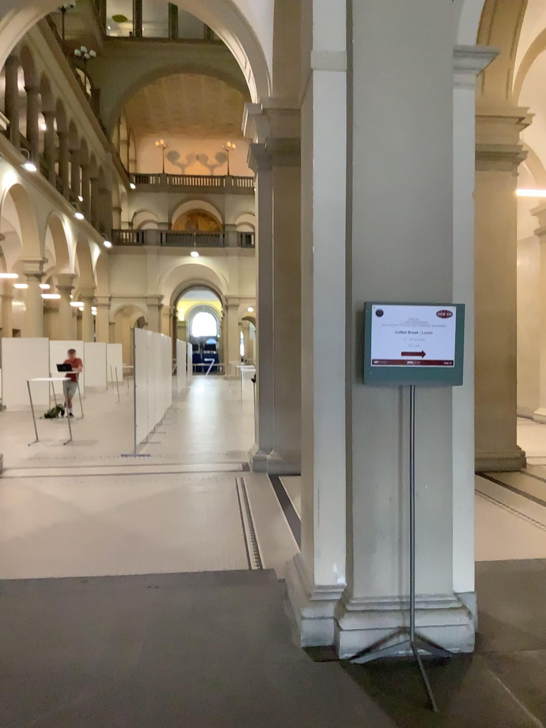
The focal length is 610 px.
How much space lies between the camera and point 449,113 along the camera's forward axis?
131 inches

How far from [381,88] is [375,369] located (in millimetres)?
1499

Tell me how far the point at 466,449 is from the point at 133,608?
7.17 ft

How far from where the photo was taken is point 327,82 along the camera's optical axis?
10.9ft

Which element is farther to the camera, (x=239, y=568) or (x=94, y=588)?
(x=239, y=568)

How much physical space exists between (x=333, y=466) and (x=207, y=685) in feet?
4.02

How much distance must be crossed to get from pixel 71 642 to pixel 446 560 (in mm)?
2079

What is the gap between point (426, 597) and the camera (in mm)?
3242

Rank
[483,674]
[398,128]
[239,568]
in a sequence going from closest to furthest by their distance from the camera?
[483,674] < [398,128] < [239,568]

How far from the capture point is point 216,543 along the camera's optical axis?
468 cm

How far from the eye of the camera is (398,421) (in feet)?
10.4

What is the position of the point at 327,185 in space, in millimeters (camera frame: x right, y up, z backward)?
(301, 932, -3318)

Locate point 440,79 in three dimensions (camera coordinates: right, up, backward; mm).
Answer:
(905, 1480, -3264)

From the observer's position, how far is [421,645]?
10.2 ft

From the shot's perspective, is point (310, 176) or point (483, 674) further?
point (310, 176)

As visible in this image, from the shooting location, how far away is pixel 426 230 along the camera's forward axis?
3.26m

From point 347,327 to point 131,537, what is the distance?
2.62 metres

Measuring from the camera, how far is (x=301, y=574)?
11.3ft

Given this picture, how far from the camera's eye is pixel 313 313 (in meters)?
3.36

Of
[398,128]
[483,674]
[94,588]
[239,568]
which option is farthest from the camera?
[239,568]

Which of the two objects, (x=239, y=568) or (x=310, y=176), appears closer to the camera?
(x=310, y=176)

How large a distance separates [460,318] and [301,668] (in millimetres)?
1912

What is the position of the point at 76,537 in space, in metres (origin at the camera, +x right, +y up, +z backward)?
(-1.50, -1.40, -4.69)
